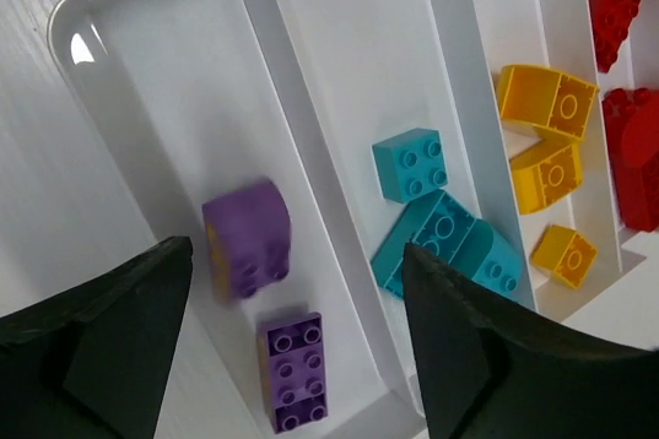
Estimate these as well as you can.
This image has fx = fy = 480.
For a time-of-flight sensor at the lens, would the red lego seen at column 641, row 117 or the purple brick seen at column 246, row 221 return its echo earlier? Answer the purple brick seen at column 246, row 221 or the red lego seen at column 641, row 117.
the purple brick
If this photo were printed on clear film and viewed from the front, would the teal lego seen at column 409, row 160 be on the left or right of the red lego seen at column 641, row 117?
left
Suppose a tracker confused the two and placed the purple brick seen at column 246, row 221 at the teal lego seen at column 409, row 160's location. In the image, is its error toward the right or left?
right
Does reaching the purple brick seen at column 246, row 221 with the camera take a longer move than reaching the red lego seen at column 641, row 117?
no
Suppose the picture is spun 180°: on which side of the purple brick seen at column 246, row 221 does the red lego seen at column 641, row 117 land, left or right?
left
